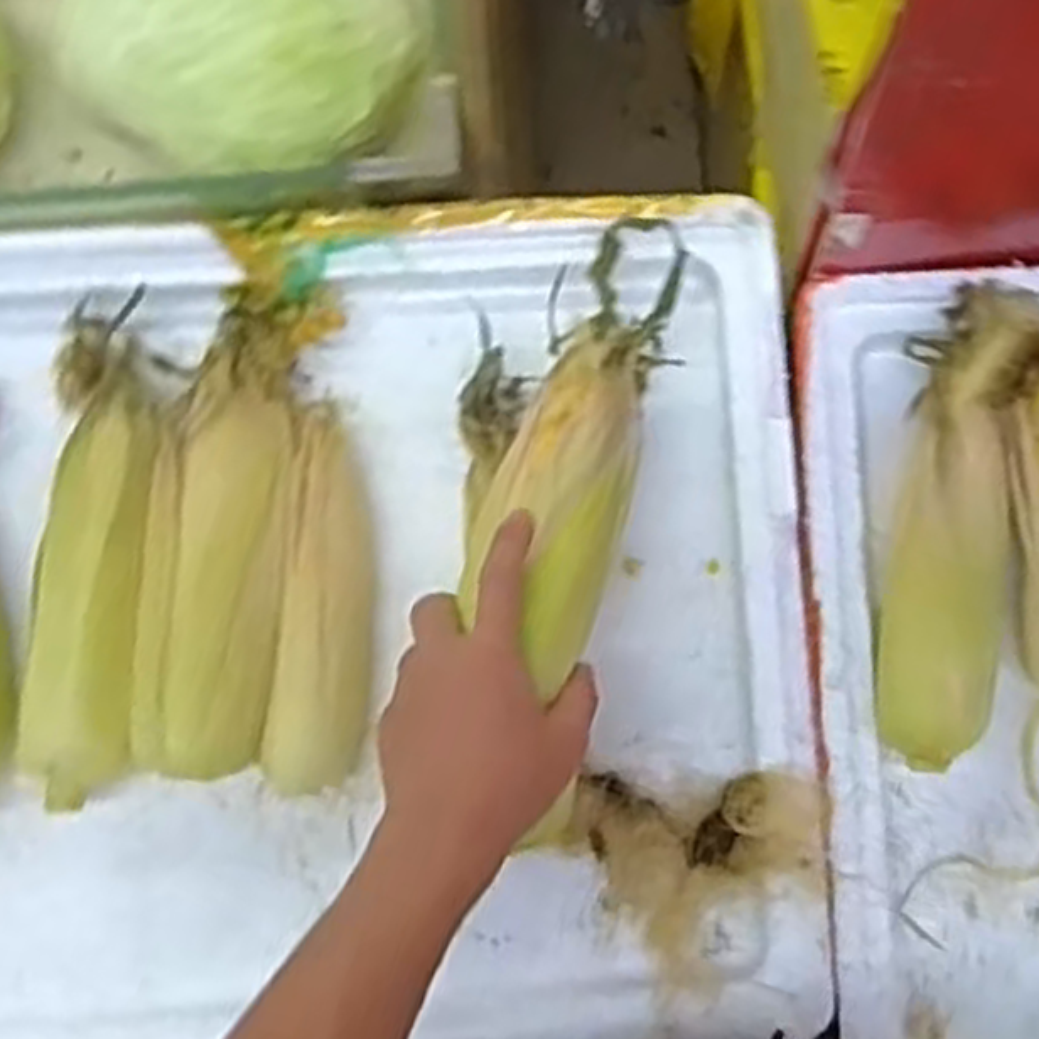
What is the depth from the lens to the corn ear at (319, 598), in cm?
69.4
